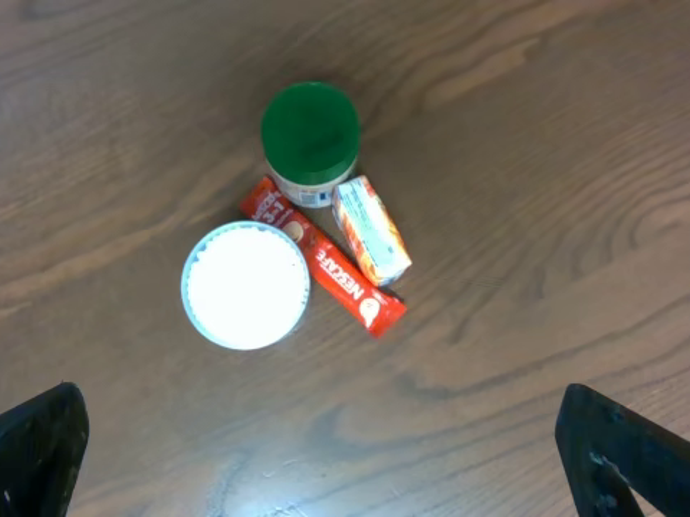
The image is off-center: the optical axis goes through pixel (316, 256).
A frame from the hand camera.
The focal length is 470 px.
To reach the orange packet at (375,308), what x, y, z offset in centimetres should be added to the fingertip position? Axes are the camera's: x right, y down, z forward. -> (4.5, 0.4, 25.7)
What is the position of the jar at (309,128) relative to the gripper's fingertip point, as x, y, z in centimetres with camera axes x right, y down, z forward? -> (-0.4, -11.9, 21.0)
